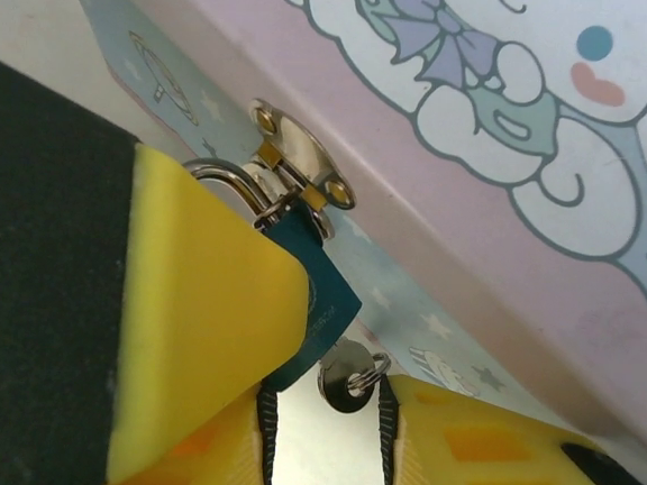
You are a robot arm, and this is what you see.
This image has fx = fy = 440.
I'm trying to figure out which is closer to the gripper's fingertips, the box at 472,193 or the padlock at 326,294. Which is it?
The padlock
With respect to the key at 346,378, where is the box at 472,193 in depth from the camera: closer or farther?
Closer
Vertical direction only, in the image: which way is the key at 346,378 from the padlock at 326,294, up or down?
Down
For the key at 346,378 to end up at the box at 472,193, does it shift right or left?
Right
